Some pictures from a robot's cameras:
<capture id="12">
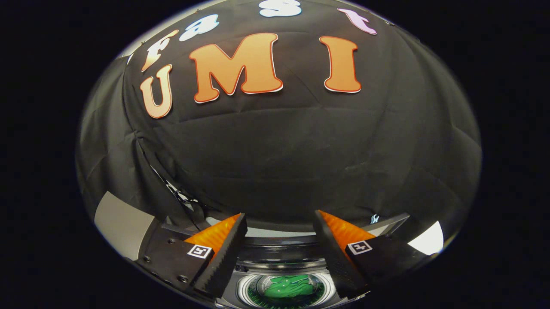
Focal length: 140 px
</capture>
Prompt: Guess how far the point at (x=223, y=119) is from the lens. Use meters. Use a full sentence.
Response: The point at (x=223, y=119) appears at a camera distance of 0.555 m.

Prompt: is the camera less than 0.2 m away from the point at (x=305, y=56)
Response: No

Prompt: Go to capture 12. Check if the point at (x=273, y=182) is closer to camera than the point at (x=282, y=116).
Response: No

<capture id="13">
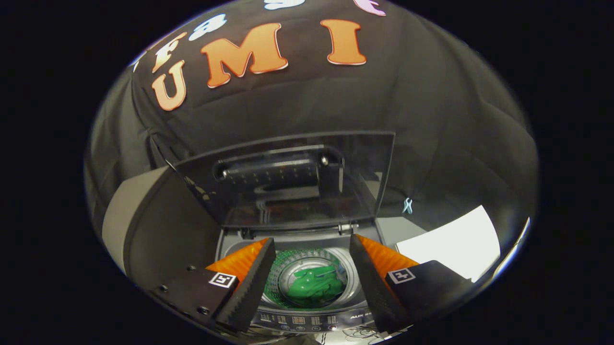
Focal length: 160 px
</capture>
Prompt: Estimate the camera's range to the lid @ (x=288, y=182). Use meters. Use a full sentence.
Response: Relative to the camera, the lid @ (x=288, y=182) sits at a depth of 0.238 m.

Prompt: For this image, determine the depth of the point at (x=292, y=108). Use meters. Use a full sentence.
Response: The distance from the camera to the point at (x=292, y=108) is 0.615 m.

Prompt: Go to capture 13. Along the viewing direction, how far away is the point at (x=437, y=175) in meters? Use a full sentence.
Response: Relative to the camera, the point at (x=437, y=175) sits at a depth of 0.761 m.

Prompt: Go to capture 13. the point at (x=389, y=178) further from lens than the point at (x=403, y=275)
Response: Yes

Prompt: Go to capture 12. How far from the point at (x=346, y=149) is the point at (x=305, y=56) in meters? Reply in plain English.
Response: Straight-line distance, the point at (x=305, y=56) to the point at (x=346, y=149): 0.498 m.

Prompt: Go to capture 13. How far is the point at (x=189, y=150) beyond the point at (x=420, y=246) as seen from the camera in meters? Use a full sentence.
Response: Taking the point at (x=420, y=246) as the reference, the point at (x=189, y=150) is farther away by 0.349 m.

